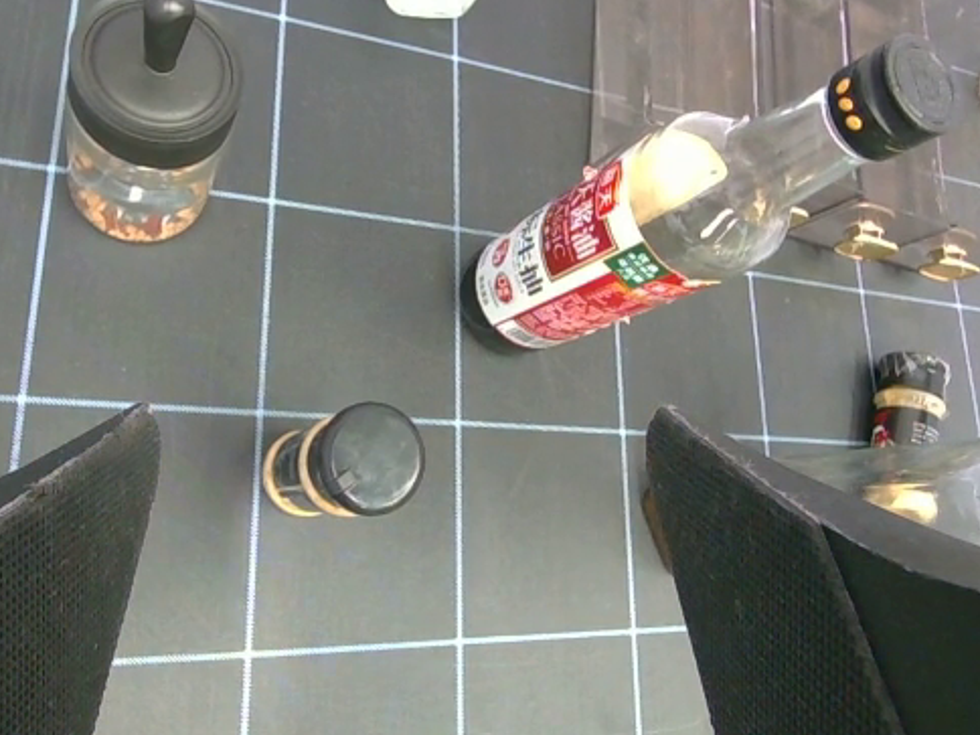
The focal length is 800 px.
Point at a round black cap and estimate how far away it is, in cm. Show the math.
Position in the image: (154, 86)
Edge pixels: (69, 77), (239, 77)
Size in pixels = 239 - 69 = 170 px
Actual size ≈ 5.9 cm
Distance = focal length × actual size / size in pixels = 800 × 5.9 / 170 = 27.8 cm
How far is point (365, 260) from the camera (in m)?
0.42
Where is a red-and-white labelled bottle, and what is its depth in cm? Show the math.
Position in the image: (689, 207)
Edge pixels: (667, 126), (749, 268)
Size in pixels = √((749 - 667)² + (268 - 126)²) = 164 px
Actual size ≈ 6.0 cm
Distance = focal length × actual size / size in pixels = 800 × 6.0 / 164 = 29.3 cm
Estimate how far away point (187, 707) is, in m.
0.34
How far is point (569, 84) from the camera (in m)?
0.50
